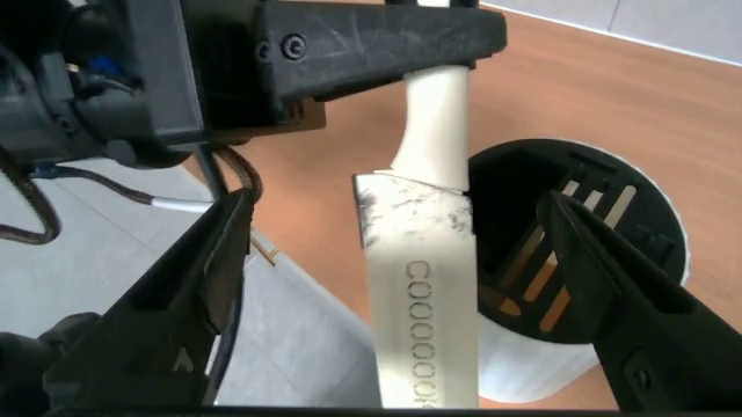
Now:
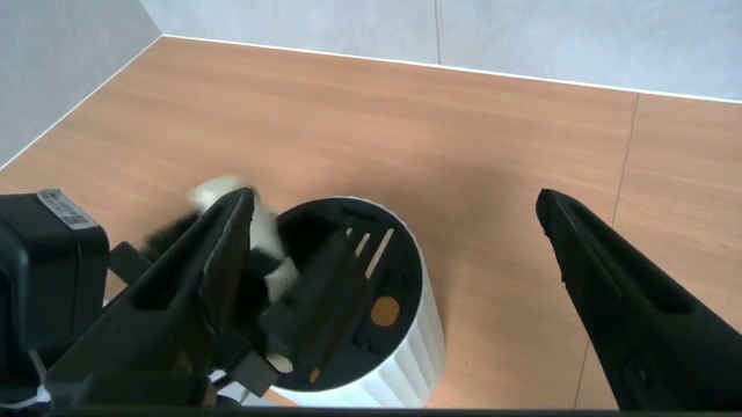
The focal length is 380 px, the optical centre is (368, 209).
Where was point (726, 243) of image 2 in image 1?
out of view
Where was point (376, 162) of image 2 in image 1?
[521, 125]
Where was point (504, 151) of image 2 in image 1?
[679, 138]
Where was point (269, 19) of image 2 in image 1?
out of view
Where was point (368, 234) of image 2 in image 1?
[597, 187]
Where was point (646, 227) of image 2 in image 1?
out of view
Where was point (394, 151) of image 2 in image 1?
[543, 116]
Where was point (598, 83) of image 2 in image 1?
out of view
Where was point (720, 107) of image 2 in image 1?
out of view
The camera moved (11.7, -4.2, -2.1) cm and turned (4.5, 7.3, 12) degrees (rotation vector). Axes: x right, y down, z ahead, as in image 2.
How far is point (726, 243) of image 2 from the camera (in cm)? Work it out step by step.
Same point in image 1: out of view, so can't triangulate
Depth ≈ 43.9 cm
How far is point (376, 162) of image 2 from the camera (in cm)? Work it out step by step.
Same point in image 1: (521, 125)
Lens distortion: small
With the camera's turn undone = (521, 125) rotated by (-4.5, -7.3, -12) degrees = (449, 135)
Disparity in x = 449 − 376 = 73 px
Pixels from centre = 449 − 368 = 81 px
Depth = (focal length × move right − pixels from centre × move ahead) ÷ disparity = (380 × 11.7 − 81 × (-2.1)) ÷ 73 = (4446 − (-170.1)) ÷ 73 = 4616.1 ÷ 73 = 63.2 cm
